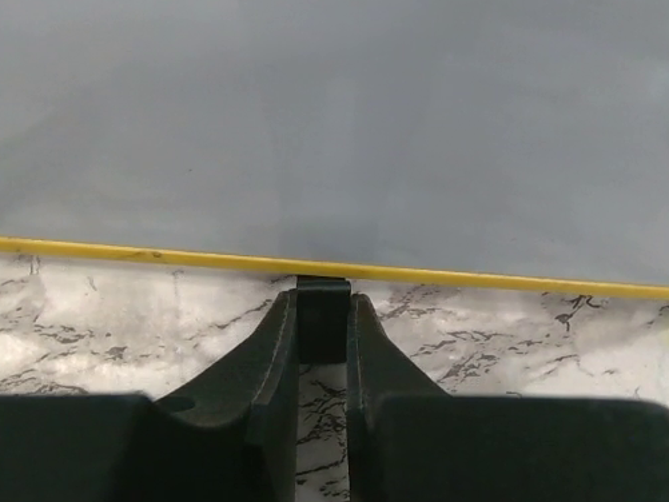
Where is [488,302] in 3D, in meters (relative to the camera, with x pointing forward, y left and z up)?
(0.162, -0.048, -0.016)

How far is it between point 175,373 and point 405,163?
93 millimetres

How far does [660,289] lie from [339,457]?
0.381 feet

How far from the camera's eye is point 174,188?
163 mm

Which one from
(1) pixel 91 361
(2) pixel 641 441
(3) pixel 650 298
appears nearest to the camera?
(2) pixel 641 441

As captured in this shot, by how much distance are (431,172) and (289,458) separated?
98 mm

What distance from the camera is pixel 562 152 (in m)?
0.17

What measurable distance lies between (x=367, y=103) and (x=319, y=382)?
0.289 ft

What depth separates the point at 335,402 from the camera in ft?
0.49

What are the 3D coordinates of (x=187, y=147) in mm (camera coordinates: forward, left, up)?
(165, 46, 32)

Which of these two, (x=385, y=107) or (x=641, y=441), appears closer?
(x=641, y=441)

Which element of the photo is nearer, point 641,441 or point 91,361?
point 641,441

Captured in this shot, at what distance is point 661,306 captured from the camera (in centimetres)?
16.9

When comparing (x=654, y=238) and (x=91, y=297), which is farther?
(x=654, y=238)

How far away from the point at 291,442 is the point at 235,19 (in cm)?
13.0

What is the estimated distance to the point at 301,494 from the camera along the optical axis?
0.472ft

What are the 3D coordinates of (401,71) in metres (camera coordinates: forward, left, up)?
(0.169, -0.022, 0.059)

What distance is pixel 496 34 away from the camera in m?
0.17

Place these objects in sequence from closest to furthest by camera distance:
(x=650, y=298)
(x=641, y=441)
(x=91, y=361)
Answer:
(x=641, y=441)
(x=91, y=361)
(x=650, y=298)

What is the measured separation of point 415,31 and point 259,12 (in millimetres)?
51

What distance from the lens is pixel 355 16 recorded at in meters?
0.17

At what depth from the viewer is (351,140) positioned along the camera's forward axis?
167 mm

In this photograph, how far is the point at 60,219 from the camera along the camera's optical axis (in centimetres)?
15.7
